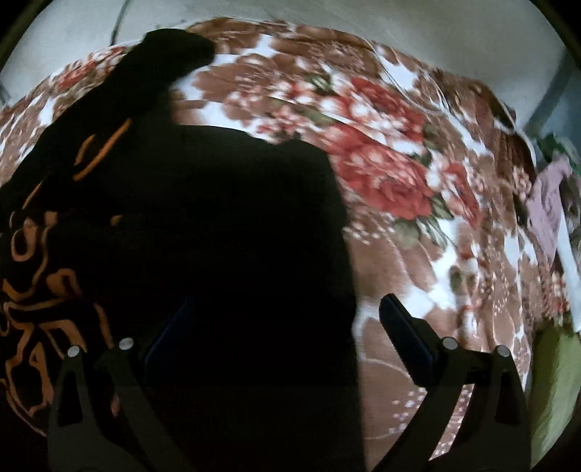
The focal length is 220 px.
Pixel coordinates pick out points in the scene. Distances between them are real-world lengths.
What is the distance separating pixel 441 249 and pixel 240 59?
39.9 centimetres

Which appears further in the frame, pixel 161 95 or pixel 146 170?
pixel 161 95

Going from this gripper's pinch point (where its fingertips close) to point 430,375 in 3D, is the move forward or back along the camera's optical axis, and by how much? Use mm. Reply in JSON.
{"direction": "back", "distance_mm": 75}

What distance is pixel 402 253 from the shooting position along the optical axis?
7.24 inches

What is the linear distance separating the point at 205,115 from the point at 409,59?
463 millimetres

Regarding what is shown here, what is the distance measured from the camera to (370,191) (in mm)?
211

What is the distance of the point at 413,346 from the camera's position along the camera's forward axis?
0.072m

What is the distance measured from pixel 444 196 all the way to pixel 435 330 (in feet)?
0.567

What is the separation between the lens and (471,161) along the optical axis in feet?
0.998

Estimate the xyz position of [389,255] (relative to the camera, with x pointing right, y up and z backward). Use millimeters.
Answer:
(85, -19, -180)

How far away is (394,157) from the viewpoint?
0.248 meters

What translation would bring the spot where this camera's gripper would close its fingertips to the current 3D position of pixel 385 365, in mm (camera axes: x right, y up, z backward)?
(69, -62, -6)

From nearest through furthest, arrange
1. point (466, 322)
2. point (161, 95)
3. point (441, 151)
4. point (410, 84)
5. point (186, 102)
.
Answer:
point (466, 322)
point (161, 95)
point (186, 102)
point (441, 151)
point (410, 84)

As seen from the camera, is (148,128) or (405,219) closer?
(148,128)

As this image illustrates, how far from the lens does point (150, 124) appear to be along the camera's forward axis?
0.162 metres

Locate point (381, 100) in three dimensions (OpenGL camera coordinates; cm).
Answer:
(14.7, 21.8, -29.5)

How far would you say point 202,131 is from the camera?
0.173 m

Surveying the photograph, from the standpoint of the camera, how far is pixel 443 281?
6.99 inches

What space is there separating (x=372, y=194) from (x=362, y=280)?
0.091 m

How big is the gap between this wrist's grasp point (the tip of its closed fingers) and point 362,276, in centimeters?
6.8

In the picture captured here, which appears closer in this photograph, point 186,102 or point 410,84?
point 186,102

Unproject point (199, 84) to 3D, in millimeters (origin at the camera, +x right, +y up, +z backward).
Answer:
(-131, 213, -245)

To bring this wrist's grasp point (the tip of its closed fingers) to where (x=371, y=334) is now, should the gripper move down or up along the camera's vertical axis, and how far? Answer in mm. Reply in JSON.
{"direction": "down", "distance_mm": 38}

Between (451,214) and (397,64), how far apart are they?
1.137 feet

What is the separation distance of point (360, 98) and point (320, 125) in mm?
113

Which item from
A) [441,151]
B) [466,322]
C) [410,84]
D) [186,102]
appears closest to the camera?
[466,322]

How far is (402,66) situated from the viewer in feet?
1.074
